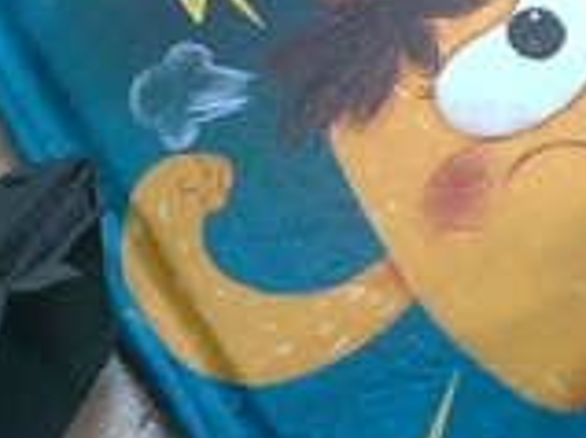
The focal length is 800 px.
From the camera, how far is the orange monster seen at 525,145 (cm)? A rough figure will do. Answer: 11
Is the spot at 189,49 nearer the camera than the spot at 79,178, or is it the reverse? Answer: spot at 79,178
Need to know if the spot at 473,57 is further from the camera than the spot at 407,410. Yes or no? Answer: yes
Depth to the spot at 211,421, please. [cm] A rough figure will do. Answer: 10
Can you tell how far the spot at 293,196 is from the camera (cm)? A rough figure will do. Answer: 11
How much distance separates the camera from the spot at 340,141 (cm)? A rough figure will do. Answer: 11
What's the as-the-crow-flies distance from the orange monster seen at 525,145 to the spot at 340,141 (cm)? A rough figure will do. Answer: 3
